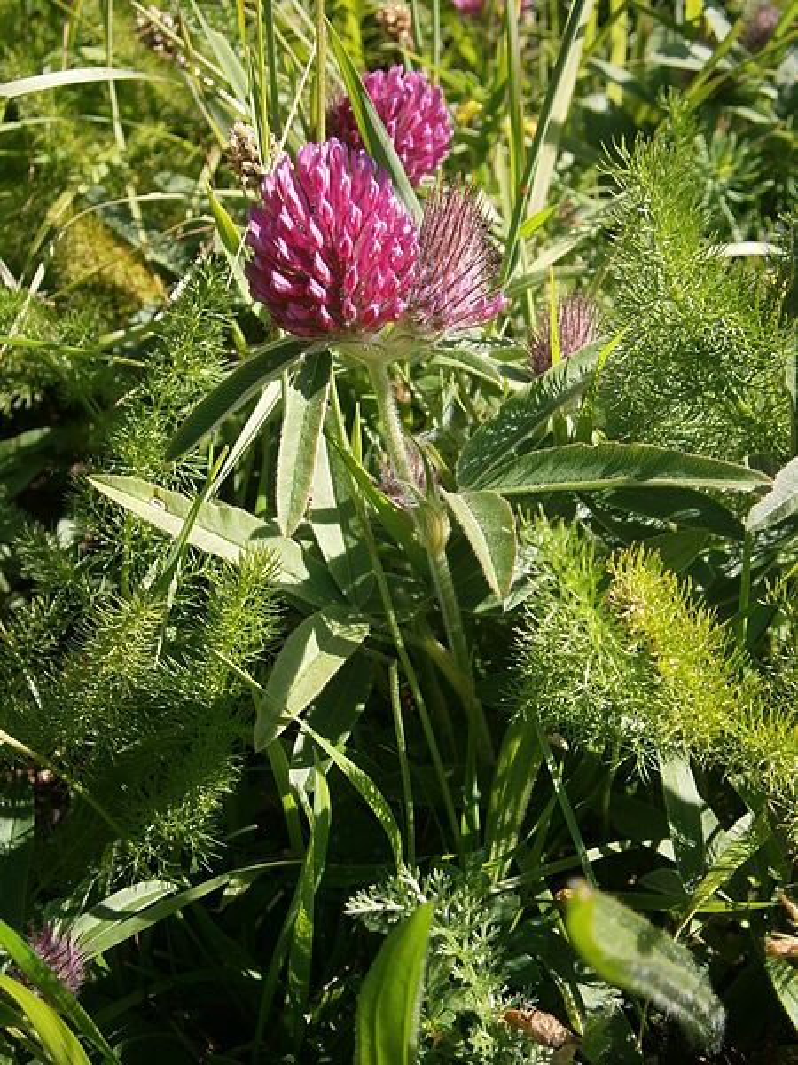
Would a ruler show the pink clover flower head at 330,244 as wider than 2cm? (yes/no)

yes

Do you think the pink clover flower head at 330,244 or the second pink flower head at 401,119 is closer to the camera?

the pink clover flower head

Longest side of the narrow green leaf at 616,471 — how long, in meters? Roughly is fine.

0.05m

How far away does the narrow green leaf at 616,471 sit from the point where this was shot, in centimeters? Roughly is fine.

36cm

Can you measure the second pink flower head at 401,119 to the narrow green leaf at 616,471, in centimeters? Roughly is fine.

11cm

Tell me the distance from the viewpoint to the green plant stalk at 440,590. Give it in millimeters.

378mm

